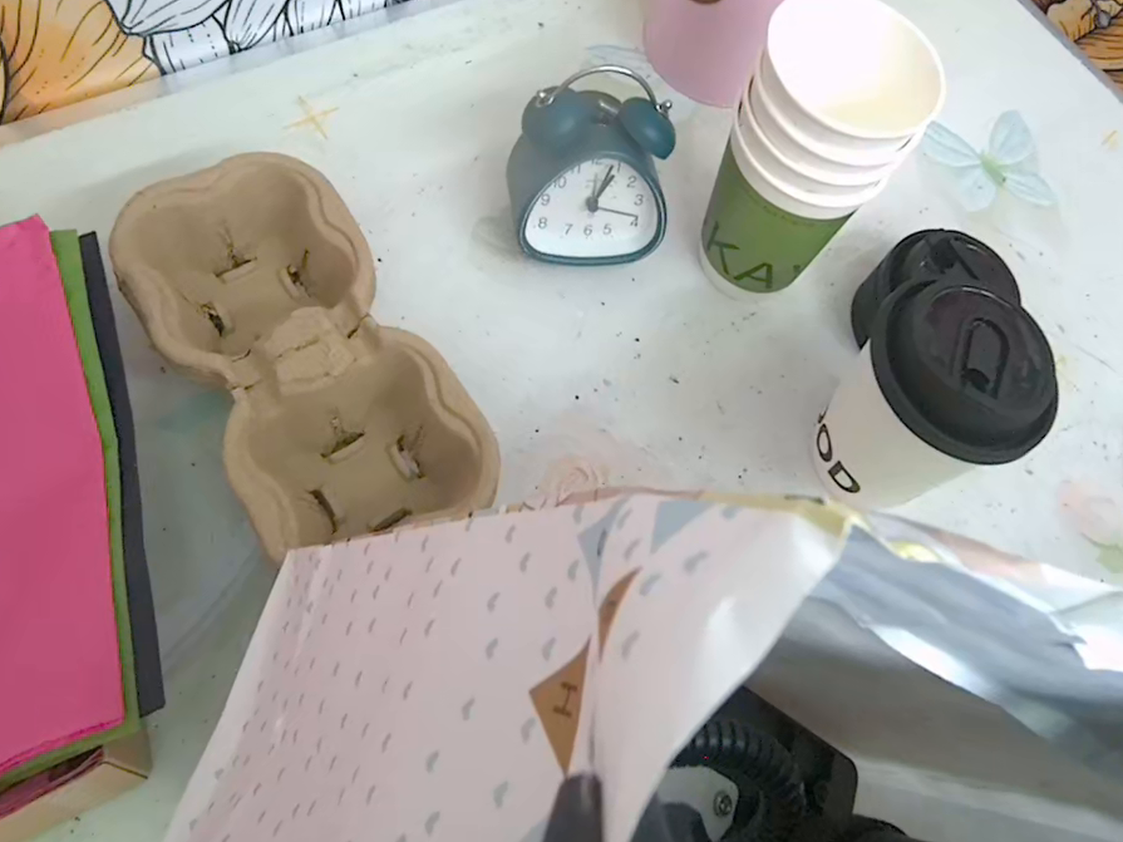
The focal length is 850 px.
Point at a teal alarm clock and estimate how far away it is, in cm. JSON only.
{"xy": [584, 187], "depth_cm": 45.5}
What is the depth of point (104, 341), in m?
0.358
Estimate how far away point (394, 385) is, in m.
0.403
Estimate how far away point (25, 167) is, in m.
0.463
